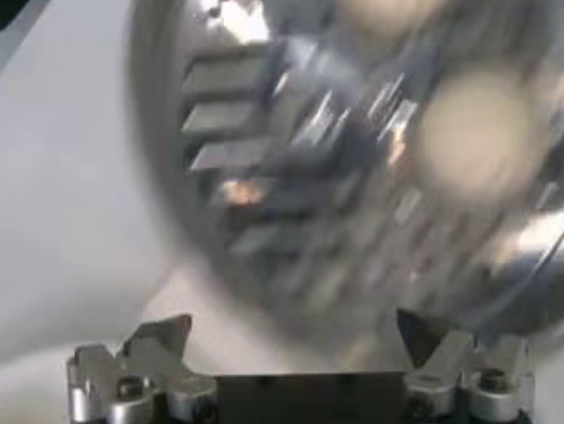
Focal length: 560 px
Is the steamer near (246, 104) farther from the camera than point (229, 351)? Answer yes or no.
Yes
Is point (441, 44) farther from the camera than point (58, 262)? Answer yes or no.
No
Is point (387, 404) farther from the camera than point (173, 131)? Answer yes or no.
No
how far is point (454, 83) from the steamer near (246, 104) in real life
Answer in inches.
4.8 in
Guess how far point (454, 83) is from the lens. Answer in inches.
12.6 in
